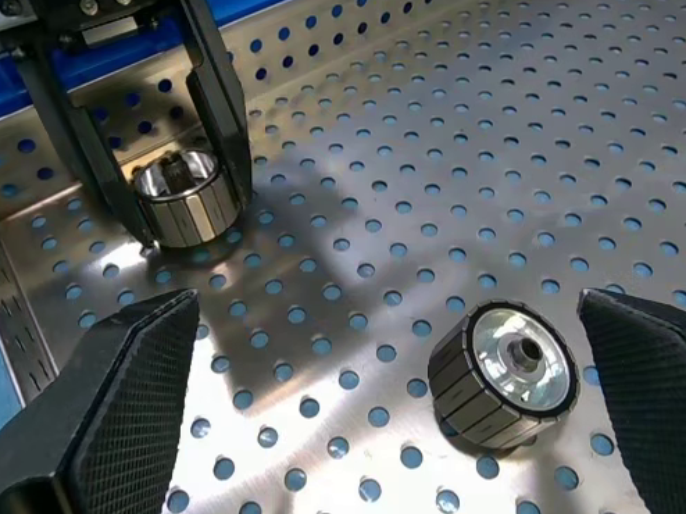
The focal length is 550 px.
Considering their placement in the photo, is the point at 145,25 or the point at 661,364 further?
the point at 145,25

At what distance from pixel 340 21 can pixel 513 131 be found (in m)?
0.10

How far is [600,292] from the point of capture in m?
0.10

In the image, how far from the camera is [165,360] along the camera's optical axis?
0.273 feet

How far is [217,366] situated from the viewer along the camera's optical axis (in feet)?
0.60

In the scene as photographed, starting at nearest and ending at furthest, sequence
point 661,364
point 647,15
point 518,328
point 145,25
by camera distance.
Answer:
point 661,364
point 518,328
point 145,25
point 647,15

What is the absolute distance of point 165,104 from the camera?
23.7 cm

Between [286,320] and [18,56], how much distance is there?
0.393 feet

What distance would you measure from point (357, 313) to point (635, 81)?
0.602ft

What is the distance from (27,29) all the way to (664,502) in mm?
191

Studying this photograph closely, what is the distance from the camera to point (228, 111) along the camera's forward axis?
0.19 m

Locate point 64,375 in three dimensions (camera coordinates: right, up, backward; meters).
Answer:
(-0.035, -0.015, -0.067)

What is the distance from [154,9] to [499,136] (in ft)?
0.49

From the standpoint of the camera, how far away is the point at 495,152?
9.35 inches

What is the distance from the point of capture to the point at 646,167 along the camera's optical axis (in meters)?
0.23

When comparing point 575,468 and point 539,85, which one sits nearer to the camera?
point 575,468

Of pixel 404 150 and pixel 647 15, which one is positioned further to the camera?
pixel 647 15

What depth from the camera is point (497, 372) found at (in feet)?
0.48

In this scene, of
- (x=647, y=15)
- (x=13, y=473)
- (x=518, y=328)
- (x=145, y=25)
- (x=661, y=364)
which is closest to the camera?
(x=13, y=473)

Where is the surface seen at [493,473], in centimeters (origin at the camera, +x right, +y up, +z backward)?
(4.3, -6.2, -15.9)

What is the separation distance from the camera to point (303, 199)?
0.23 metres

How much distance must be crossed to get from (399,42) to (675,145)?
14.4 cm

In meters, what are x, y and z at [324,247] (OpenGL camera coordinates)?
(-0.007, 0.003, -0.210)
